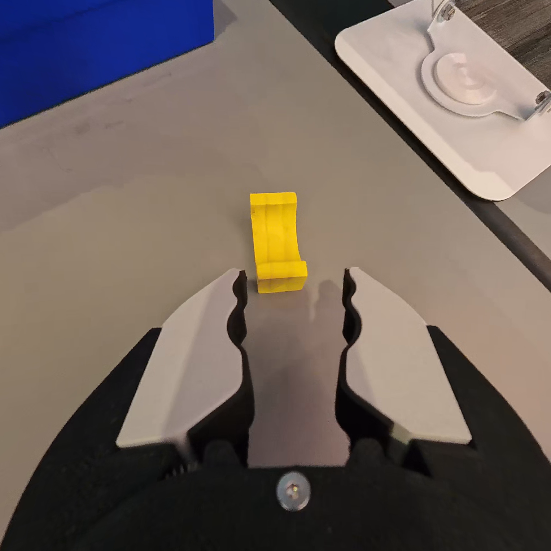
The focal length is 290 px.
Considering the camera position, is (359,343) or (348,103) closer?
(359,343)

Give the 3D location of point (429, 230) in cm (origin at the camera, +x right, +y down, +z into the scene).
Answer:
(12.5, -3.6, 22.6)

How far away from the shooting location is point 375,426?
6.4cm

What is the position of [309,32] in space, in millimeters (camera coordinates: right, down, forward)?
(35, -238, 295)

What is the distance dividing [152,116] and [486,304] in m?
0.301

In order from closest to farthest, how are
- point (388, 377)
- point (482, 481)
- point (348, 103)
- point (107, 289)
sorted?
1. point (482, 481)
2. point (388, 377)
3. point (107, 289)
4. point (348, 103)

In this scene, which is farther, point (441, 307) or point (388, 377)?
point (441, 307)

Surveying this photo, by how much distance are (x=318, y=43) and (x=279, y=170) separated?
0.155 m

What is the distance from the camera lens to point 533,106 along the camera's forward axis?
0.887ft

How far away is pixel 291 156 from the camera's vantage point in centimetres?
24.4

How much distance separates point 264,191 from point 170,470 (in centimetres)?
20.2

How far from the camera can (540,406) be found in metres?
0.182

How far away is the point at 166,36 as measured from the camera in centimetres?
25.2

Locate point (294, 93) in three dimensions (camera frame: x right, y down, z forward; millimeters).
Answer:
(18, -161, 266)

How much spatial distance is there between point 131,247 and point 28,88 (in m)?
0.136

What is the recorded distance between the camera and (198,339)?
0.089m

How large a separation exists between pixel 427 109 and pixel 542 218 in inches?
5.52

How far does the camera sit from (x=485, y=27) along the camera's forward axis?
1514 millimetres

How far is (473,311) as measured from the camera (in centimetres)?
20.4

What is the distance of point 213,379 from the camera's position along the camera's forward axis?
7.6 centimetres

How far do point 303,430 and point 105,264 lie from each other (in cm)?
16.9

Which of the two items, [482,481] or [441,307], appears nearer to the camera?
[482,481]

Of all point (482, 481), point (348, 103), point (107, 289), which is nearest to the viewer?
point (482, 481)
